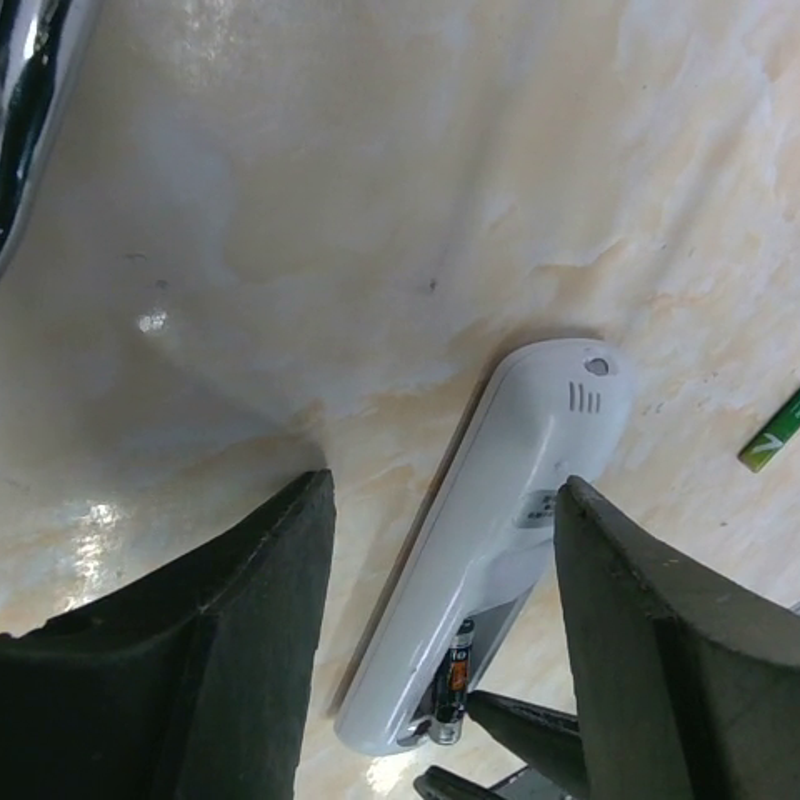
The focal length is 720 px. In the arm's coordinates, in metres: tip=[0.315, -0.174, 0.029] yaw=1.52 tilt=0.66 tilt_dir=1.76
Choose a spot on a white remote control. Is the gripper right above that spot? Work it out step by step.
White remote control: at (502, 517)
Going straight down, the gripper lands at: (391, 448)
Gap right in the image ≈ 0.018 m
Gap up in the image ≈ -0.018 m
Image right, in the arm's axes = (cos(yaw), sin(yaw)) = (cos(1.52), sin(1.52)) = (0.051, 0.999)
Image up, in the arm's axes = (-sin(yaw), cos(yaw)) = (-0.999, 0.051)
Move = gap right × image right + gap up × image up = 0.018 × (0.051, 0.999) + (-0.018) × (-0.999, 0.051) = (0.019, 0.017) m
Goal = tip + move = (0.315, -0.174) + (0.019, 0.017) = (0.334, -0.157) m
Length of the move = √(0.019² + 0.017²) = 0.025 m
Lined up (within 0.02 m)? 0.025 ≥ 0.02, so no
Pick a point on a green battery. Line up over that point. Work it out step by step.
Green battery: at (782, 427)
Going straight down, the gripper lands at: (391, 448)
Gap right in the image ≈ 0.193 m
Gap up in the image ≈ -0.098 m (measured in the arm's xy plane; from this camera angle, the point appears above the landing spot)
Image right, in the arm's axes = (cos(yaw), sin(yaw)) = (cos(1.52), sin(1.52)) = (0.051, 0.999)
Image up, in the arm's axes = (-sin(yaw), cos(yaw)) = (-0.999, 0.051)
Move = gap right × image right + gap up × image up = 0.193 × (0.051, 0.999) + (-0.098) × (-0.999, 0.051) = (0.108, 0.188) m
Goal = tip + move = (0.315, -0.174) + (0.108, 0.188) = (0.423, 0.014) m
Length of the move = √(0.108² + 0.188²) = 0.217 m
Lined up to begin with (within 0.02 m)? 0.217 ≥ 0.02, so no
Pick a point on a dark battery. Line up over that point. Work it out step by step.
Dark battery: at (452, 670)
Going straight down, the gripper lands at: (391, 448)
Gap right in the image ≈ 0.005 m
Gap up in the image ≈ -0.076 m
Image right, in the arm's axes = (cos(yaw), sin(yaw)) = (cos(1.52), sin(1.52)) = (0.051, 0.999)
Image up, in the arm's axes = (-sin(yaw), cos(yaw)) = (-0.999, 0.051)
Move = gap right × image right + gap up × image up = 0.005 × (0.051, 0.999) + (-0.076) × (-0.999, 0.051) = (0.076, 0.001) m
Goal = tip + move = (0.315, -0.174) + (0.076, 0.001) = (0.391, -0.173) m
Length of the move = √(0.076² + 0.001²) = 0.076 m
Lined up to begin with (within 0.02 m)? 0.076 ≥ 0.02, so no
